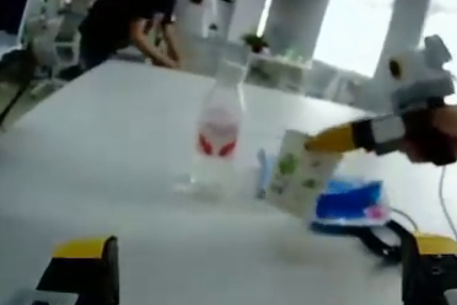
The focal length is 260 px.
Before the grasp: does the bottle fit within a 2 cm grip aperture? -> No
Give me the range from the camera to the bottle. I need it in cm. -> Roughly 31.0 cm
